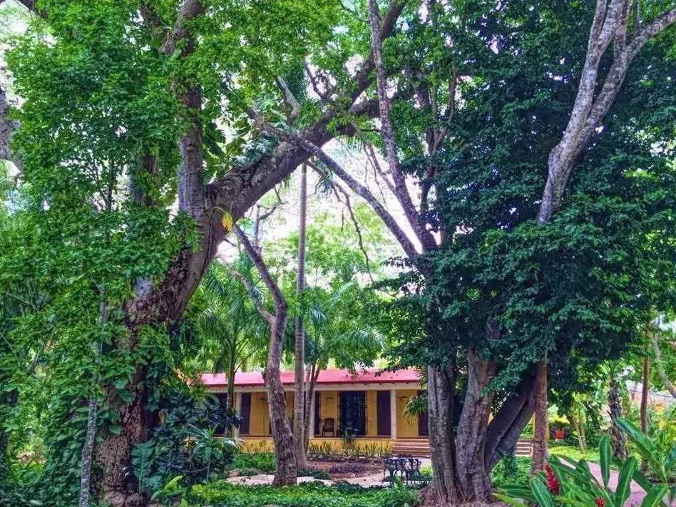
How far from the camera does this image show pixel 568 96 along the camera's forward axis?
7.92 metres

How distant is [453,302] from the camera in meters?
7.34

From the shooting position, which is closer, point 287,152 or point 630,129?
point 630,129

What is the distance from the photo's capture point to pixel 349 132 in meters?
9.93

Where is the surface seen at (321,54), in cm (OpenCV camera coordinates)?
(-26, -308, 884)

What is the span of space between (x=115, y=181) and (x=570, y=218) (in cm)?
504

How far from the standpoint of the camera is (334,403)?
844 inches

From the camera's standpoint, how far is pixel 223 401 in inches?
894

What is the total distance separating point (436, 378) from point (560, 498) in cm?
537

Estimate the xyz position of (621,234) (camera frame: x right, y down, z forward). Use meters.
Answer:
(3.19, -0.22, 6.44)

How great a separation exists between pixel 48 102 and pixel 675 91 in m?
7.18

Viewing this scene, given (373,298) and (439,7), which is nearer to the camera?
(439,7)

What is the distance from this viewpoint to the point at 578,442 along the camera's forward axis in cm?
1989

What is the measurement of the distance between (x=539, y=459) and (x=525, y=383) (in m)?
1.39

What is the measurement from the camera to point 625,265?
666cm

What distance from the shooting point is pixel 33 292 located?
6.65 meters

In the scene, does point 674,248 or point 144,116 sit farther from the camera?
point 674,248

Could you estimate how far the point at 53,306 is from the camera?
18.3ft

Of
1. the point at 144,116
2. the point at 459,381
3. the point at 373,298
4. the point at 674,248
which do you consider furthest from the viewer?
the point at 373,298

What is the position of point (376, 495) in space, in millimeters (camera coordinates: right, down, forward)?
(627, 3914, 9223)

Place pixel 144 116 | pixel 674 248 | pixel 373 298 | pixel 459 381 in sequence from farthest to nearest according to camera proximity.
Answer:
pixel 373 298 → pixel 459 381 → pixel 674 248 → pixel 144 116

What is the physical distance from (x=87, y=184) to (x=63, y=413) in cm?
308

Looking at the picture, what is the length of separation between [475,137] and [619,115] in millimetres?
1843
